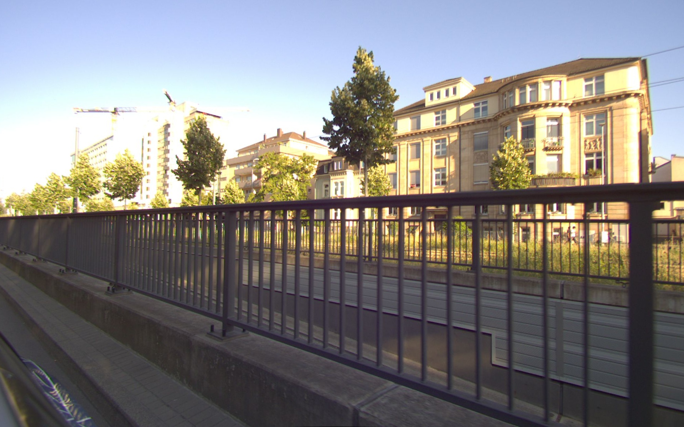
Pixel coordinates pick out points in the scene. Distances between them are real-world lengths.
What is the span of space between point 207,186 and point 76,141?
24.8m

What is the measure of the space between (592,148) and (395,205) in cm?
2275

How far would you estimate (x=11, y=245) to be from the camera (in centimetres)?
1025

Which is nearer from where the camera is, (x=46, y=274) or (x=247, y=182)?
(x=46, y=274)

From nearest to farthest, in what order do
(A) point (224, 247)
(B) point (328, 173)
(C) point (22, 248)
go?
(C) point (22, 248) < (A) point (224, 247) < (B) point (328, 173)

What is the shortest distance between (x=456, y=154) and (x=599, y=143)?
13.9 metres

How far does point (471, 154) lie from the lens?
137 feet

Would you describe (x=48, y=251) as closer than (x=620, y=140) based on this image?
Yes

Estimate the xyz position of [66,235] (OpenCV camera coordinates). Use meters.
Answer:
(-4.65, 0.39, 6.12)

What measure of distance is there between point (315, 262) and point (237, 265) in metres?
3.48

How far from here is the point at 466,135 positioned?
1665 inches

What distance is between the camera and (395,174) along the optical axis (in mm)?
48948

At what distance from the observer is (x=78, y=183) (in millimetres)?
29331

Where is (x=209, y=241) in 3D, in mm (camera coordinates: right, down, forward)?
(-4751, 1068, 13263)

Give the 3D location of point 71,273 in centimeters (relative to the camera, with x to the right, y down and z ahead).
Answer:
(-441, 99, 591)

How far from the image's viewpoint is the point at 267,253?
10662 mm

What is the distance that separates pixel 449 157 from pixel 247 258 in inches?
1463

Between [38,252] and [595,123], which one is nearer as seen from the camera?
[38,252]

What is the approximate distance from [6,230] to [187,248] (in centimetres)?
526

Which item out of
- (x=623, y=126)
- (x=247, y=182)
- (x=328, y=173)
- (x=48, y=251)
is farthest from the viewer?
(x=247, y=182)

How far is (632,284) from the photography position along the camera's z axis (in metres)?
6.25

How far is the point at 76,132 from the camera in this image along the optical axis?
3289cm

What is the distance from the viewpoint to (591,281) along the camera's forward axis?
661 centimetres
